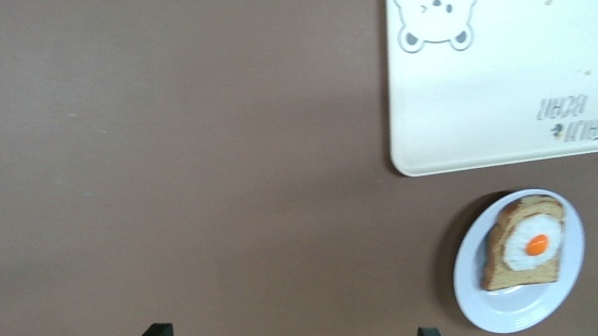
### teleop here, will the plate located at (x=509, y=311) fit between the pads at 50 cm open?
yes

